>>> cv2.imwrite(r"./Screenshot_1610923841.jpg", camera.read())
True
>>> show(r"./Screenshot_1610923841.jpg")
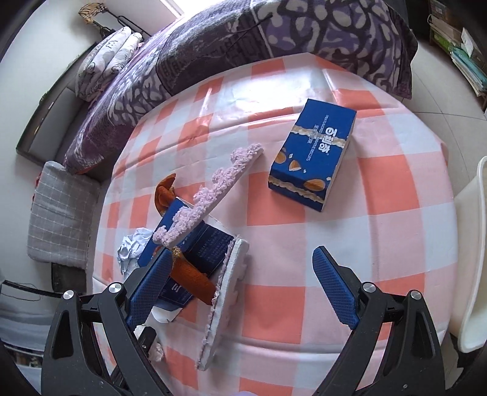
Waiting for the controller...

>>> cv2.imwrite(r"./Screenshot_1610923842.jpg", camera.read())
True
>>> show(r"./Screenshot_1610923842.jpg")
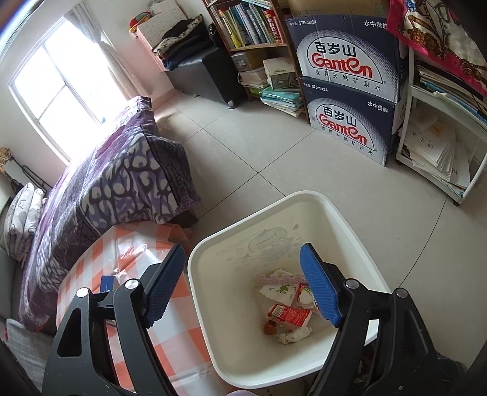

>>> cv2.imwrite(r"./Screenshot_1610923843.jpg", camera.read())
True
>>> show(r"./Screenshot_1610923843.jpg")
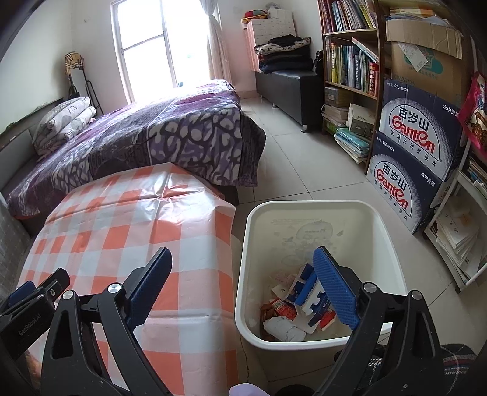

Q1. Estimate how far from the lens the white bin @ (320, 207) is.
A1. 29.5 cm

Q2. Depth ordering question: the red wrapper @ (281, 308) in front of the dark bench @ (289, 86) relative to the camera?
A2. Yep

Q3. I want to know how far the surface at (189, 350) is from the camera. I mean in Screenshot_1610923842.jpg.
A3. 18.3 cm

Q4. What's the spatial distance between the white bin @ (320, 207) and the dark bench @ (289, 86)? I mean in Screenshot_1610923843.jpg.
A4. 110.9 cm

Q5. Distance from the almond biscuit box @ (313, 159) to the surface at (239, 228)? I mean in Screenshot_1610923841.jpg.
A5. 9.7 cm

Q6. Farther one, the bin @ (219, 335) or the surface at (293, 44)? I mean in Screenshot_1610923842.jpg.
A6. The surface at (293, 44)

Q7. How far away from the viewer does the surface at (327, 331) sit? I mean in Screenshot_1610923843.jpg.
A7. 31.8 cm

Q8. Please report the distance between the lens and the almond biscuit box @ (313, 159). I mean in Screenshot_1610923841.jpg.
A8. 15.1 cm

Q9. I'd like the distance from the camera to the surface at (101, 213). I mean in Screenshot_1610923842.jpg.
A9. 40.7 cm

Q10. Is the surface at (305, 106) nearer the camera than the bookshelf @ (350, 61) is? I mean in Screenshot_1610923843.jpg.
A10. Nope

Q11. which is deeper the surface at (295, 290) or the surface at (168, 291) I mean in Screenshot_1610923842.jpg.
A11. The surface at (295, 290)

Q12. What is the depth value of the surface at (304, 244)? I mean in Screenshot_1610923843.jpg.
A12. 35.8 cm

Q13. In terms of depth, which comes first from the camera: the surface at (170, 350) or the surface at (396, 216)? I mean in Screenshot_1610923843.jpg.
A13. The surface at (170, 350)

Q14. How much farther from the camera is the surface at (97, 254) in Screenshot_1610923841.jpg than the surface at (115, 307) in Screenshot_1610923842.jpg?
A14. 27.1 cm

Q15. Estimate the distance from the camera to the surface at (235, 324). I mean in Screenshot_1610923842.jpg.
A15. 26.2 cm

